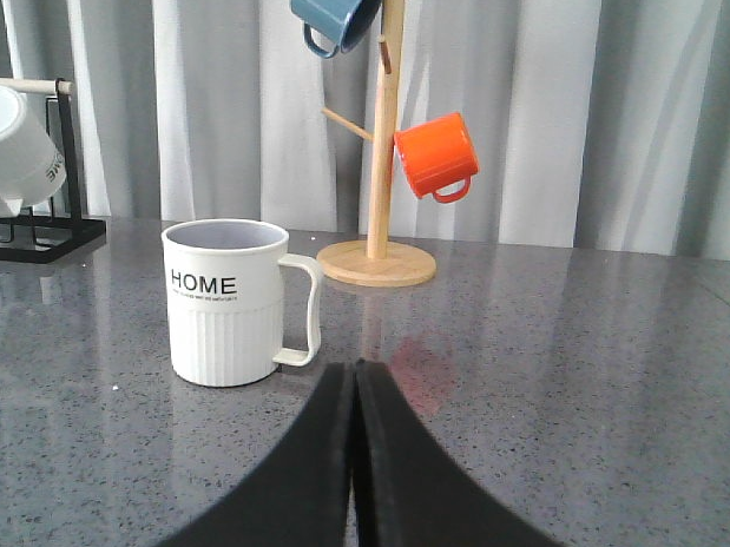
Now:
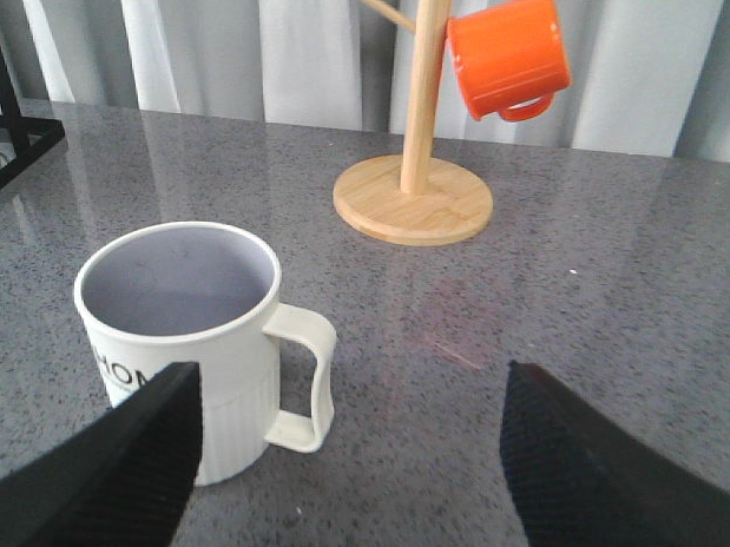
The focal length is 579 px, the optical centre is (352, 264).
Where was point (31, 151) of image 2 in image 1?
[83, 236]
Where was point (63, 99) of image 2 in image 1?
[100, 213]
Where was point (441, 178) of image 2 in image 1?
[397, 251]
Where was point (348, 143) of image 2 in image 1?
[327, 239]
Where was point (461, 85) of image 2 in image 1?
[406, 173]
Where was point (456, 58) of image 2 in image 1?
[402, 155]
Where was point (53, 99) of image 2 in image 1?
[92, 213]
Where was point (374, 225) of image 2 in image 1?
[347, 272]
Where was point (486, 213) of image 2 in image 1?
[431, 269]
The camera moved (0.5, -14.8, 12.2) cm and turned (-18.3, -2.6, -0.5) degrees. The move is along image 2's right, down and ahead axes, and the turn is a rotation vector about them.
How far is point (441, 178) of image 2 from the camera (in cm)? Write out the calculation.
Match in image 1: (397, 251)
Lens distortion: small
Without the rotation = (397, 251) rotated by (18.3, 2.6, 0.5) degrees = (428, 58)
Disparity in y = 58 - 178 = -120 px
Pixels from centre = 58 - 264 = -206 px
Depth = (focal length · move down - pixels from centre · move ahead) / disparity = (579 · (-14.8) - (-206) · 12.2) / (-120) = (-8569.2 - (-2513.2)) / (-120) = -6056 / (-120) = 50.5 cm
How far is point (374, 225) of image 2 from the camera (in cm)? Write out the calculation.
Match in image 1: (347, 272)
Lens distortion: small
Without the rotation = (347, 272) rotated by (18.3, 2.6, 0.5) degrees = (375, 81)
Disparity in y = 81 - 225 = -144 px
Pixels from centre = 81 - 264 = -183 px
Depth = (focal length · move down - pixels from centre · move ahead) / disparity = (579 · (-14.8) - (-183) · 12.2) / (-144) = (-8569.2 - (-2232.6)) / (-144) = -6336.6 / (-144) = 44.0 cm
